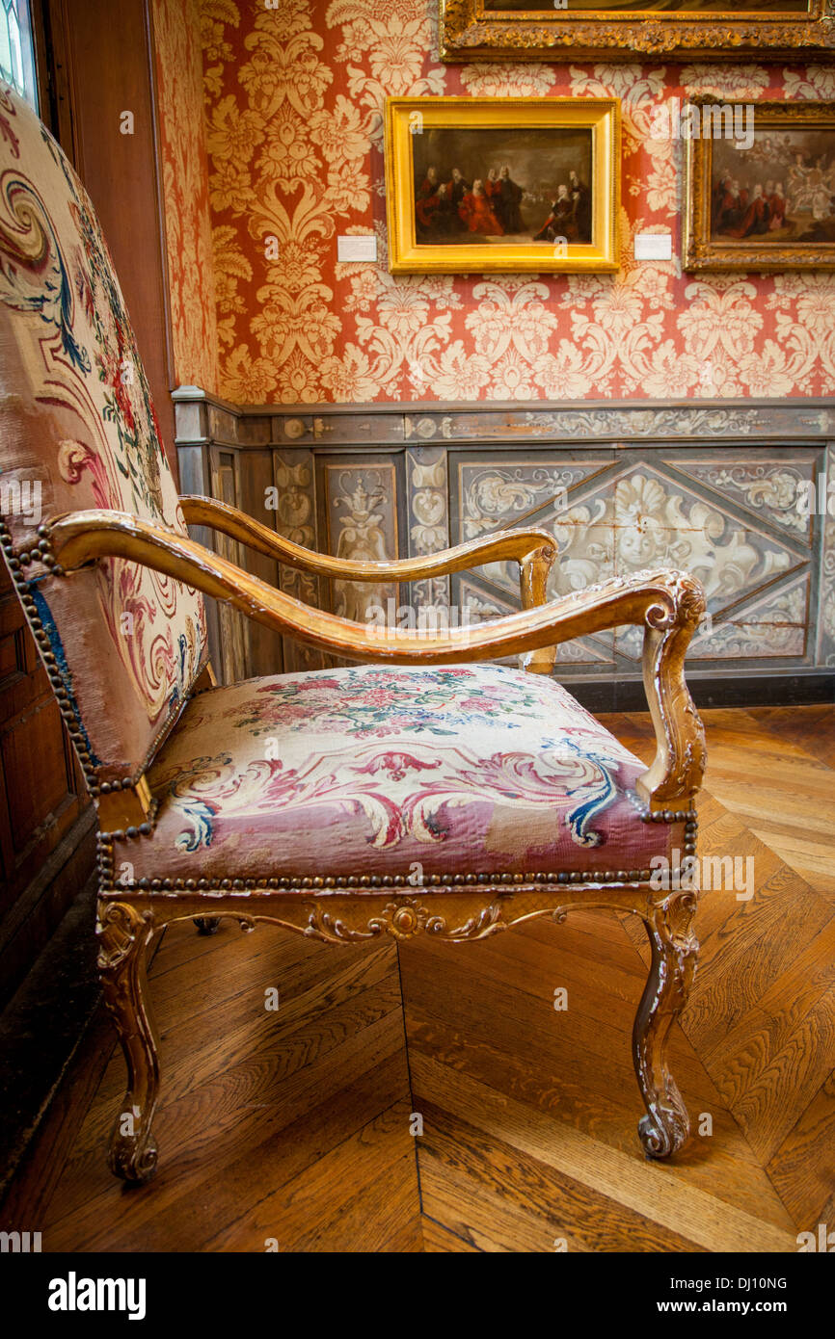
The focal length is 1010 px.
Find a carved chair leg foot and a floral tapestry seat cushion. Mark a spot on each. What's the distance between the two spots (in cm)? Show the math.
Carved chair leg foot: pixel (133, 1034), depth ~ 106.2 cm
Floral tapestry seat cushion: pixel (391, 781), depth ~ 103.4 cm
Offset across the image ~ 38.3 cm
Depth offset = 106.2 - 103.4 = 2.8 cm
Total distance = sqrt(offset across the image**2 + depth offset**2) = sqrt(38.3**2 + 2.8**2) = 38.4 cm
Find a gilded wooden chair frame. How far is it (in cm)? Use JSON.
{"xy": [392, 893], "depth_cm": 103.4}
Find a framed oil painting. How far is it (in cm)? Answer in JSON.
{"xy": [501, 184], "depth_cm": 268.6}
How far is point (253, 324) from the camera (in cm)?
273.6
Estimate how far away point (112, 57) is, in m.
1.97
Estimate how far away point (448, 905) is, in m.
1.05
